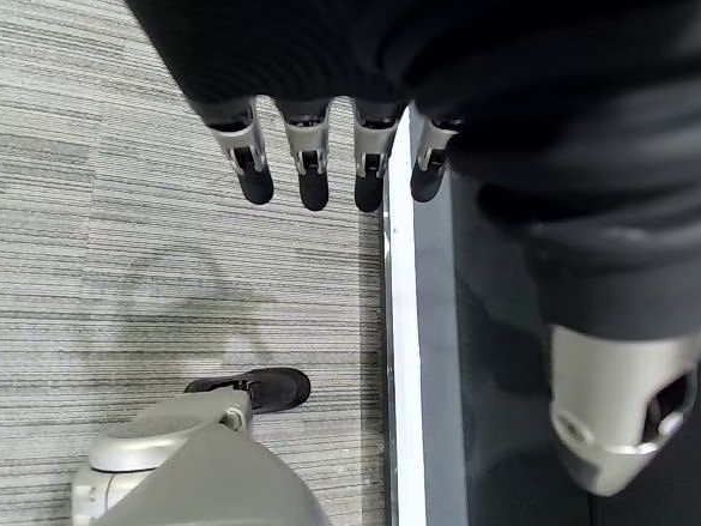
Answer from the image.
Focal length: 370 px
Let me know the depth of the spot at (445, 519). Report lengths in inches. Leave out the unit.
19.0
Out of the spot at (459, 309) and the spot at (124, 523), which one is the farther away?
spot at (459, 309)
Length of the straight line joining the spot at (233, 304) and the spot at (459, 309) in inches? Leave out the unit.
14.2
